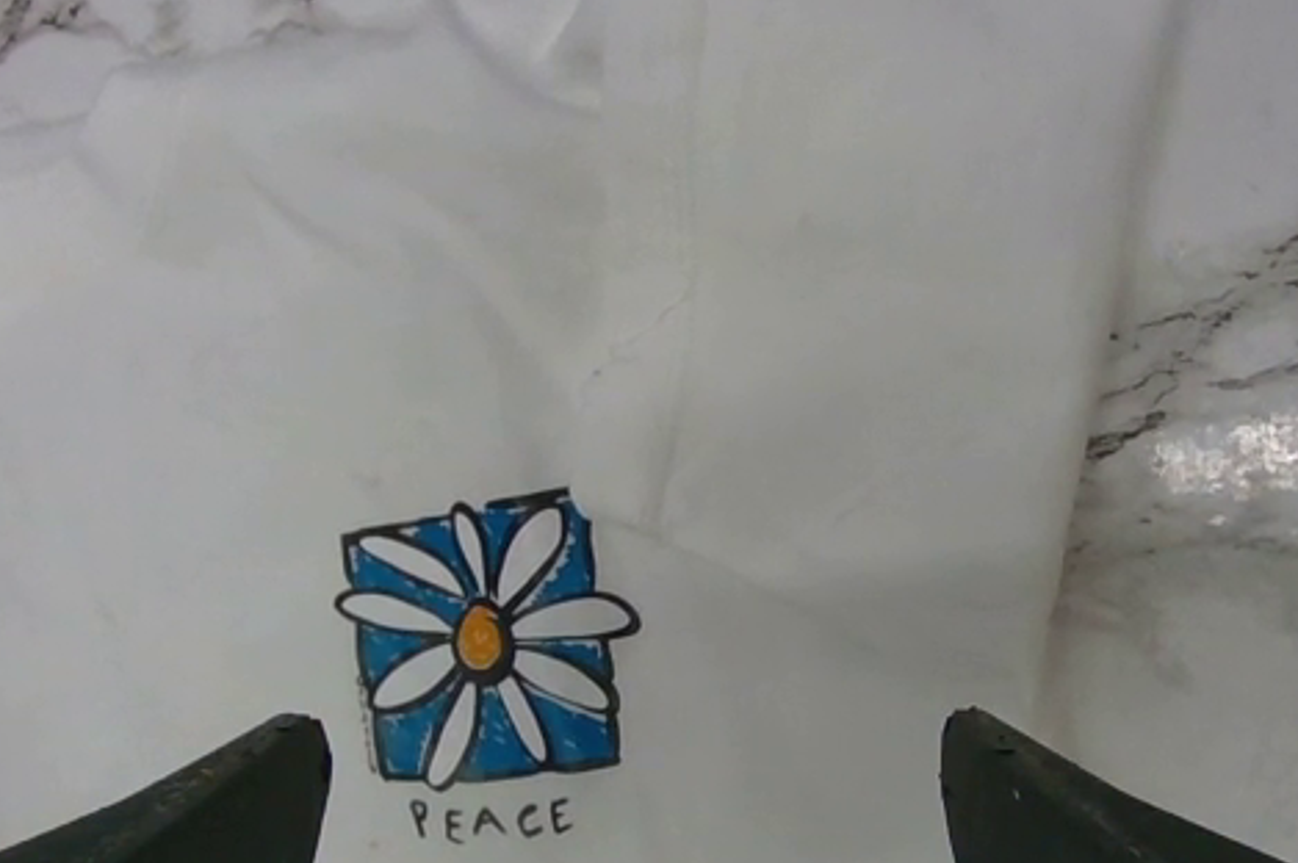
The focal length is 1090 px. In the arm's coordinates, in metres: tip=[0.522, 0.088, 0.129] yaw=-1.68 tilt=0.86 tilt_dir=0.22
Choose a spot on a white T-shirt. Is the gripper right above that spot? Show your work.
White T-shirt: pixel (186, 432)
Where the gripper would land: (807, 654)
Offset right in the picture ≈ -0.173 m
Offset up in the picture ≈ 0.056 m
Picture right, in the arm's axes = (cos(yaw), sin(yaw)) = (cos(-1.68), sin(-1.68)) = (-0.109, -0.994)
Picture up, in the arm's axes = (-sin(yaw), cos(yaw)) = (0.994, -0.109)
Move = offset right × picture right + offset up × picture up = -0.173 × (-0.109, -0.994) + 0.056 × (0.994, -0.109) = (0.075, 0.166) m
Goal = tip + move = (0.522, 0.088) + (0.075, 0.166) = (0.597, 0.254) m
Distance to move = √(0.075² + 0.166²) = 0.182 m
Lined up (within 0.02 m)? 0.182 ≥ 0.02, so no
